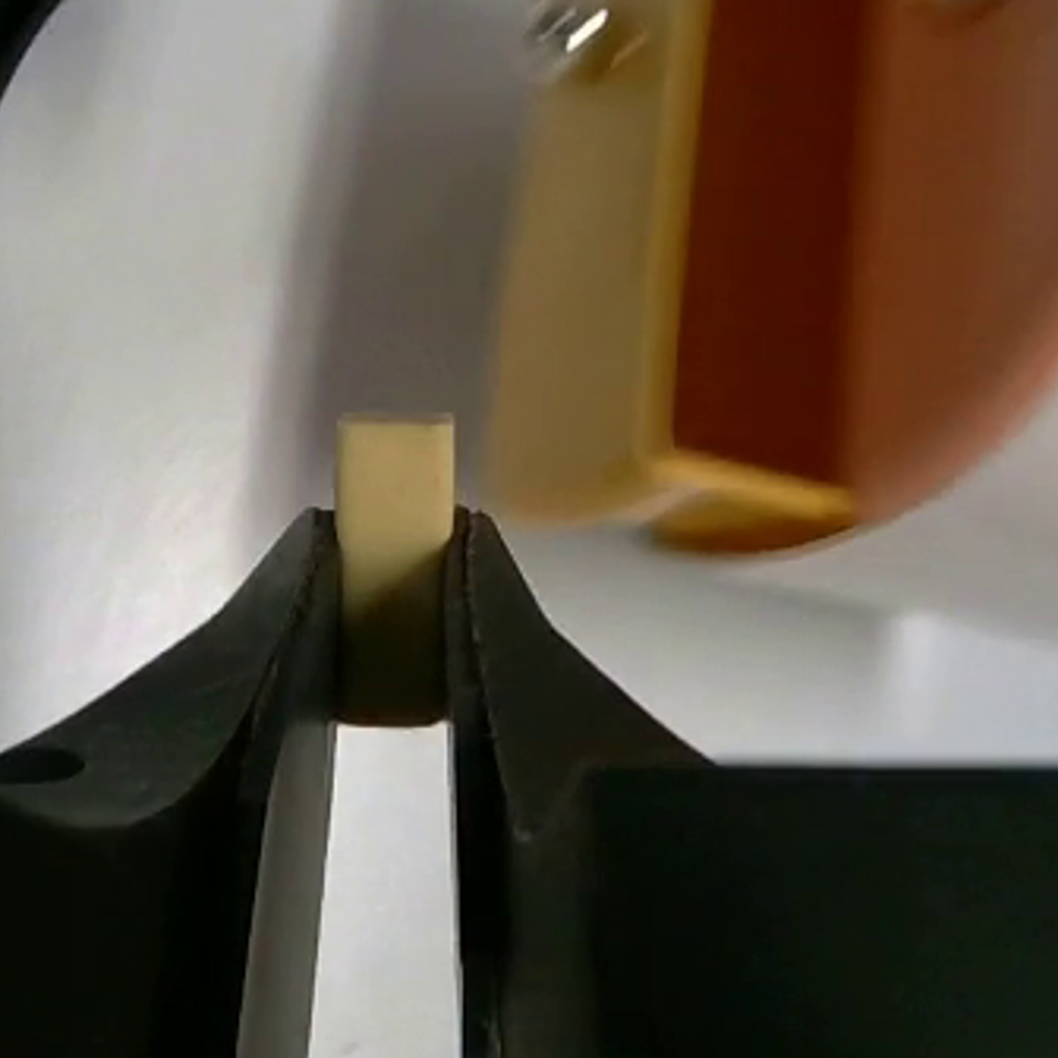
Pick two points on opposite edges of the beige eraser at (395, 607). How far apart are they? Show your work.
Actual size ≈ 3.3 cm
Edge pixels: (395, 420), (395, 725)
Size in the image = 725 - 420 = 305 px
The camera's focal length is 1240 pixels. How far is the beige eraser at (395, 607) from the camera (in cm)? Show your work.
Distance from the camera = focal length × actual size / size in the image = 1240 × 3.3 / 305 = 13.4 cm
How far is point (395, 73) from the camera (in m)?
0.433
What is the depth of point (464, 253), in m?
0.429
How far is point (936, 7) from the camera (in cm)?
25.3
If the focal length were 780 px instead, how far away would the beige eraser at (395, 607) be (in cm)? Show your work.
Distance from the camera = focal length × actual size / size in the image = 780 × 3.3 / 305 = 8.4 cm
